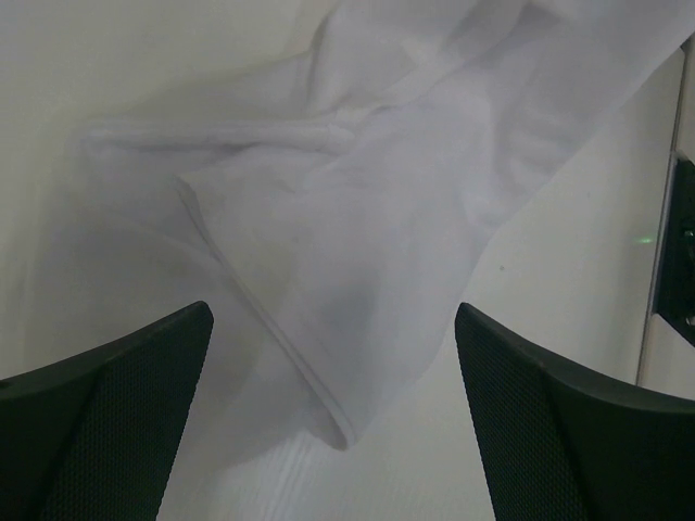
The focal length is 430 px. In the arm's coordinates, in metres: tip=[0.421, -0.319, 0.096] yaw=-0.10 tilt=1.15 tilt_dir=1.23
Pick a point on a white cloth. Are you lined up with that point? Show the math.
White cloth: pixel (339, 212)
Where the gripper would land if lowered vertically: (262, 324)
Gap right in the image ≈ 0.043 m
Gap up in the image ≈ 0.067 m
Image right, in the arm's axes = (cos(yaw), sin(yaw)) = (cos(-0.10), sin(-0.10)) = (0.995, -0.100)
Image up, in the arm's axes = (-sin(yaw), cos(yaw)) = (0.100, 0.995)
Move = gap right × image right + gap up × image up = 0.043 × (0.995, -0.100) + 0.067 × (0.100, 0.995) = (0.049, 0.062) m
Goal = tip + move = (0.421, -0.319) + (0.049, 0.062) = (0.470, -0.257) m
Distance to move = √(0.049² + 0.062²) = 0.079 m
Lined up (within 0.02 m)? 0.079 ≥ 0.02, so no
